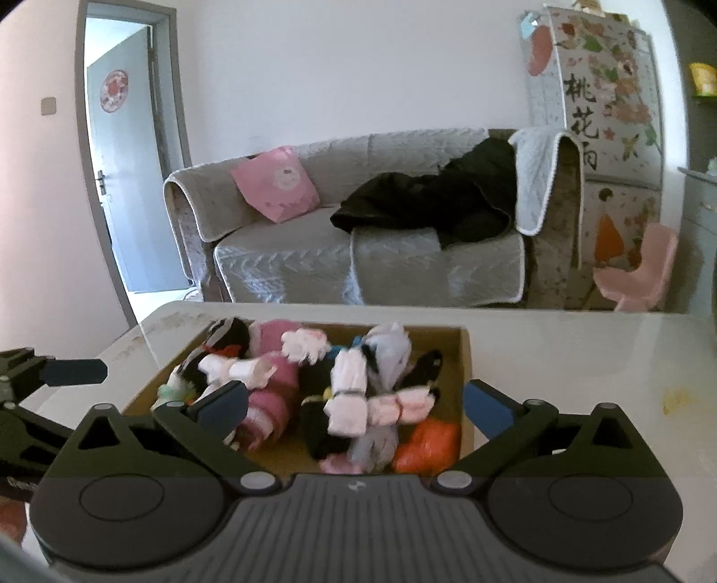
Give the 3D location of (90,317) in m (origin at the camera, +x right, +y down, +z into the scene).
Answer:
(-1.209, 0.062, 1.144)

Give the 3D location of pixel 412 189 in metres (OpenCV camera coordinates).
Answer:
(0.190, -0.392, 1.090)

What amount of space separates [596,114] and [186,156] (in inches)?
83.72

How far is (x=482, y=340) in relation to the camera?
1.298 ft

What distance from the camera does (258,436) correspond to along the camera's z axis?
24.6 centimetres

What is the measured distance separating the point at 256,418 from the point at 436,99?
164.3 cm

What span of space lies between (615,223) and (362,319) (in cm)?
118.8

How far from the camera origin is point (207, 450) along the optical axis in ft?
0.213

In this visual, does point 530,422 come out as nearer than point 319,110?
Yes

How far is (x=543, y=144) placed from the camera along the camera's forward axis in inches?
31.77

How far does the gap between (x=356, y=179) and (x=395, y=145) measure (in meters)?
0.251

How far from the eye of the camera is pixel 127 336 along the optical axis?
0.513 meters

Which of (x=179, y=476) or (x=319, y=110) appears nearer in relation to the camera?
(x=179, y=476)

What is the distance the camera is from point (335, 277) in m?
1.163

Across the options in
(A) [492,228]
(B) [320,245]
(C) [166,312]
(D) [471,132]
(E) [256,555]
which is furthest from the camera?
(D) [471,132]

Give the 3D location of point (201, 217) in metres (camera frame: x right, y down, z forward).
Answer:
(-0.628, -0.346, 1.209)

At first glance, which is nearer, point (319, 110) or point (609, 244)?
point (609, 244)

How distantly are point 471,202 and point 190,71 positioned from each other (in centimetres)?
181.6

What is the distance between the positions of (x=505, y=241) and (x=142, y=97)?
2.184 meters

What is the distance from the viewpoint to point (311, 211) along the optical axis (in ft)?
4.978

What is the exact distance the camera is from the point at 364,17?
1.233 meters

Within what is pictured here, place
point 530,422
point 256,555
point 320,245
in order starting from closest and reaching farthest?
point 256,555 → point 530,422 → point 320,245

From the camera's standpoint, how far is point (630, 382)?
0.272 meters
